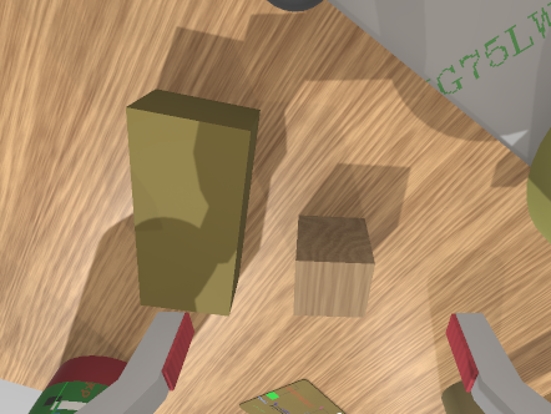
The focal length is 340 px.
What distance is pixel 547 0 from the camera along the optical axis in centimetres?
9.6

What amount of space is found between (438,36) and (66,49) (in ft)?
0.412

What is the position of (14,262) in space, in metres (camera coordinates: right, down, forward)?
(-0.121, 0.025, 0.180)

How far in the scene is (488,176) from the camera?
0.130 meters

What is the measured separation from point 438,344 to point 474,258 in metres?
0.066

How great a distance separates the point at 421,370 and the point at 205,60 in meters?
0.209

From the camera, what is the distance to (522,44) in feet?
0.339

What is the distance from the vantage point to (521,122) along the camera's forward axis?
11.8 centimetres

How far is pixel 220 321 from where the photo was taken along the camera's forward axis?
7.57 inches

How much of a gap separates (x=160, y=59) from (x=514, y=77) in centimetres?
12.5

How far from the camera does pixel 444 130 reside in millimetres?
121

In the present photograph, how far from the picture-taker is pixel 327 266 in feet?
0.410

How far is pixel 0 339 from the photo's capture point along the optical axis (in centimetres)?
21.4

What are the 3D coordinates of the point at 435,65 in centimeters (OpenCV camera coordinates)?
(5.7, -5.0, 11.1)
